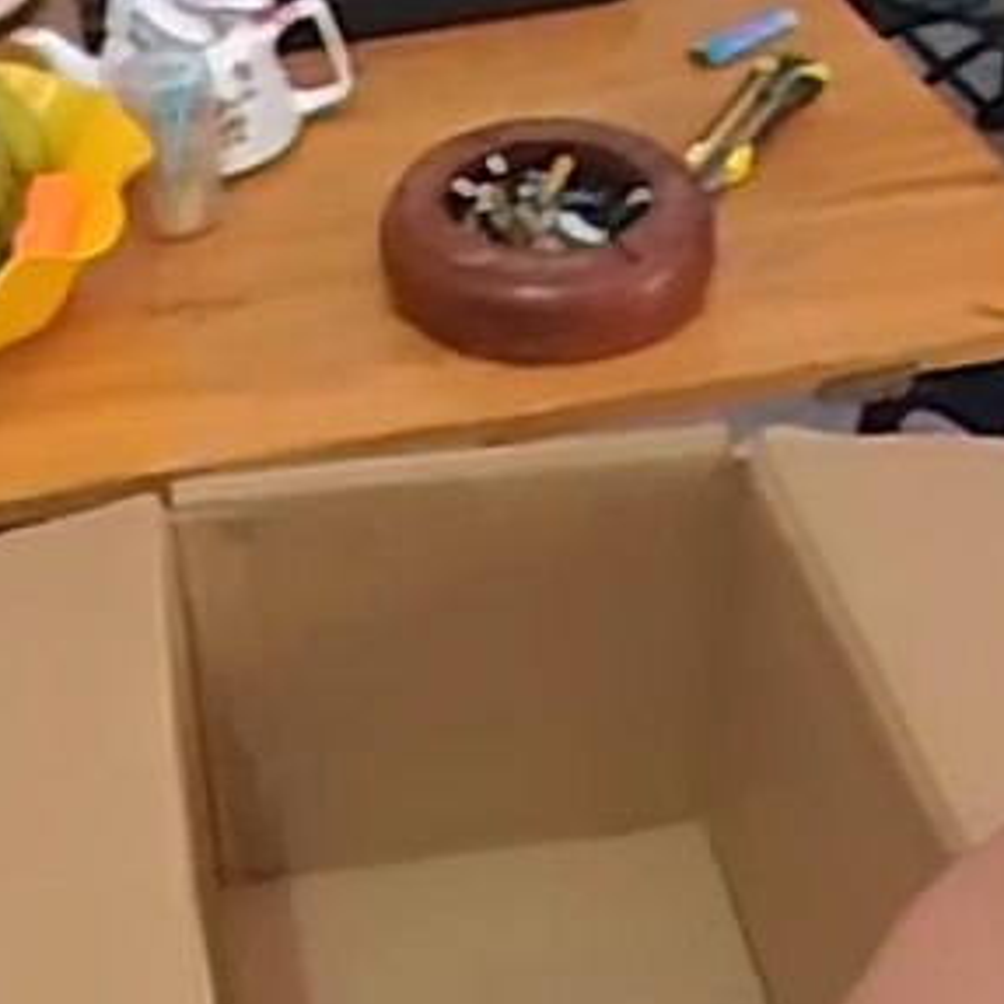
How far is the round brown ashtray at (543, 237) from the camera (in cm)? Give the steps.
Endpoints: (377, 241), (715, 241)
Actual size ≈ 17.5 cm
Apparent size = 715 - 377 = 338 px
Focal length ≈ 2030 px
Distance from the camera = focal length · actual size / apparent size = 2030 · 17.5 / 338 = 105.1 cm
